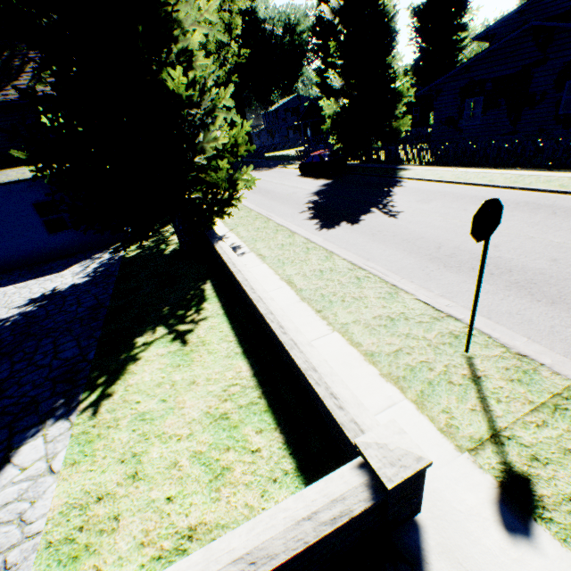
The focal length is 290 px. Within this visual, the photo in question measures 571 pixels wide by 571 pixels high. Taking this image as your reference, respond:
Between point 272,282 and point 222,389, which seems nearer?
point 222,389

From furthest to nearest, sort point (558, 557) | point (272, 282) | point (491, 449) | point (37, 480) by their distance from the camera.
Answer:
point (272, 282), point (37, 480), point (491, 449), point (558, 557)

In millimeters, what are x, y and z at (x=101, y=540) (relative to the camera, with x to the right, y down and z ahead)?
(-1966, 2718, 3047)

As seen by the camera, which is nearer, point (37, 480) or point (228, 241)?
point (37, 480)

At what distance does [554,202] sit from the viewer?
962 centimetres

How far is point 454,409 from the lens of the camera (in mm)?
3611

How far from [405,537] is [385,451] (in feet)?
3.16

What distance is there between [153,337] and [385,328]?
487 cm

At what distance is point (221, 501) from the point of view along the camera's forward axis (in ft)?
10.5

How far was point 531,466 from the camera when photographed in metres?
2.94

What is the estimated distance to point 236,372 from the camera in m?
4.93

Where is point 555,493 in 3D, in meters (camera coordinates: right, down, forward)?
(2.56, 1.98, 2.71)

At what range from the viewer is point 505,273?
6.32 metres

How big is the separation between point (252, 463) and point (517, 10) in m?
35.2

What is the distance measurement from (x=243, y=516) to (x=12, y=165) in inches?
744

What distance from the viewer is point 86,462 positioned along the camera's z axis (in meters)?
3.88

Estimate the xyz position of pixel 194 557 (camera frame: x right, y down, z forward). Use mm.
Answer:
(-692, 2056, 2160)

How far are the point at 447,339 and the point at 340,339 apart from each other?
1.73 m

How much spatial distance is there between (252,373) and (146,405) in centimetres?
174

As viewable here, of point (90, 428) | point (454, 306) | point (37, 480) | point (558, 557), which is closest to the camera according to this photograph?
point (558, 557)

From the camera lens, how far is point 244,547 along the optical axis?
2121mm

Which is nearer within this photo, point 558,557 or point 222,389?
point 558,557

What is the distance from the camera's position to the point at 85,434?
4293mm
